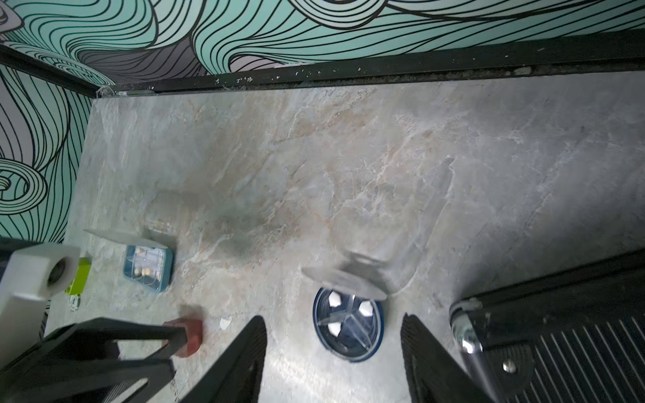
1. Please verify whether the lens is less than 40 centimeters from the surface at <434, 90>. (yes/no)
yes
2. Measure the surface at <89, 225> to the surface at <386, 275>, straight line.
Close to 621 millimeters.
